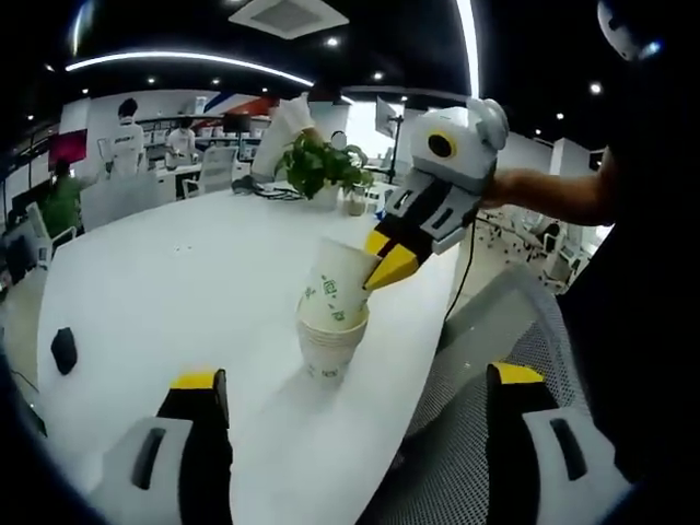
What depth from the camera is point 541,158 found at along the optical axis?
146.96 inches

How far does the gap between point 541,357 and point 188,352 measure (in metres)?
0.44

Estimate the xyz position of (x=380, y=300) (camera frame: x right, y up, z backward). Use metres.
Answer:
(0.047, -0.072, -0.432)

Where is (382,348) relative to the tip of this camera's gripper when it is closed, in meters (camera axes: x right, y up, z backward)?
(0.042, -0.077, -0.199)

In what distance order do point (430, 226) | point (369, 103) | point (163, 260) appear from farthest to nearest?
point (369, 103) > point (163, 260) > point (430, 226)

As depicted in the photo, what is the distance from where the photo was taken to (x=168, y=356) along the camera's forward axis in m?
0.22

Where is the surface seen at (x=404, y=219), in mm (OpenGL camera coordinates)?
(44, 38, -203)

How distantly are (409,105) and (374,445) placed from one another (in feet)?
21.35

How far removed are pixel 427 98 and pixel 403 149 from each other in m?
1.52

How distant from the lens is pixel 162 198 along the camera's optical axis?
1942 millimetres

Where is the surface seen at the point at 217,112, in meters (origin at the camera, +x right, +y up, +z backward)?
(-3.432, 3.722, -4.087)

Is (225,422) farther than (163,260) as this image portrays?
No

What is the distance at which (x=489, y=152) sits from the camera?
15.8 cm

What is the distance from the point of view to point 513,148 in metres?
4.01

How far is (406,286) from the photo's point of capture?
0.49m

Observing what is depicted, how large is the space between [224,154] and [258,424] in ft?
8.69

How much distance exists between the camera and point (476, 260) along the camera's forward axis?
113.58 inches

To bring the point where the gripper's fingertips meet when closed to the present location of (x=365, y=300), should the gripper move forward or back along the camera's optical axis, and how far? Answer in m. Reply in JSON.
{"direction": "forward", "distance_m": 0.086}

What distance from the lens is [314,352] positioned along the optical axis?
0.719 ft

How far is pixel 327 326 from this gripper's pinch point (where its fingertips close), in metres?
0.08

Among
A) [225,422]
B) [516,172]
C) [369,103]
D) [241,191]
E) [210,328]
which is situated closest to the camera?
[225,422]

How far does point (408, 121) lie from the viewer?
502.7 centimetres

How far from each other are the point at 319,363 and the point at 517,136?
611.6cm

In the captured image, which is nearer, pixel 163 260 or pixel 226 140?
pixel 163 260

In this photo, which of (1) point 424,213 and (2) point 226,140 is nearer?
(1) point 424,213

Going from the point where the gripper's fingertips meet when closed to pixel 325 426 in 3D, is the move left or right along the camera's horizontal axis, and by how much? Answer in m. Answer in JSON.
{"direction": "left", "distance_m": 0.030}

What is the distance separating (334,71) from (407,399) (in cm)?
564.5
